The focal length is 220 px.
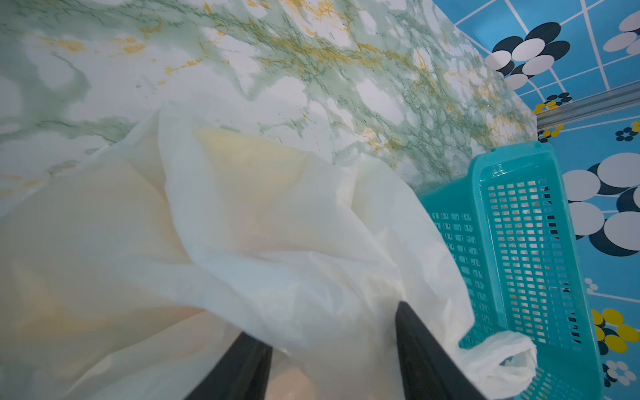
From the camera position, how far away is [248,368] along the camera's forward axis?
0.063 m

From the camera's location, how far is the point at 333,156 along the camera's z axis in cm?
24.9

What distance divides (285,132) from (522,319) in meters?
0.487

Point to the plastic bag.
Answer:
(242, 225)

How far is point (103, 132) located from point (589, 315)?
1.966 feet

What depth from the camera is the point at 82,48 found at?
15.2 cm

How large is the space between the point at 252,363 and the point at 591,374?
0.489m

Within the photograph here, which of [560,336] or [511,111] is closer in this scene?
[560,336]

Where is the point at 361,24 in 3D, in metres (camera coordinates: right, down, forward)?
(0.036, -0.198, 0.296)

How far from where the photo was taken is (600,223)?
1.678 feet

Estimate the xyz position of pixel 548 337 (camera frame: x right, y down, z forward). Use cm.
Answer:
(34.5, 23.1, 36.2)

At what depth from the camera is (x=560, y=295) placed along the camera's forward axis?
0.350 meters

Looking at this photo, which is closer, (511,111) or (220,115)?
(220,115)

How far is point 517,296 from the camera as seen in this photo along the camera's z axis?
389 mm

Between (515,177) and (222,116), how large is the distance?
430mm

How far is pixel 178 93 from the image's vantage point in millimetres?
178

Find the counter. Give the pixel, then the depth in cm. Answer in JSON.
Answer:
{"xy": [312, 69], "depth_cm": 24.7}

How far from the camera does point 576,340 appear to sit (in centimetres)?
33.7

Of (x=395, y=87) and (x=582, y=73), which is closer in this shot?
(x=395, y=87)
